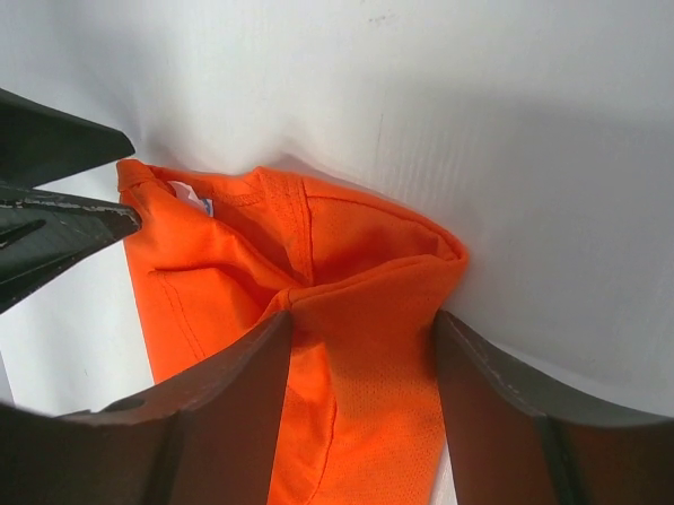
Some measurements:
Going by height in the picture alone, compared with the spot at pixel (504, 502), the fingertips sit higher.
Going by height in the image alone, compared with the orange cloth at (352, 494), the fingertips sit higher.
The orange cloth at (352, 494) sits 7.7 cm from the gripper's fingertips.
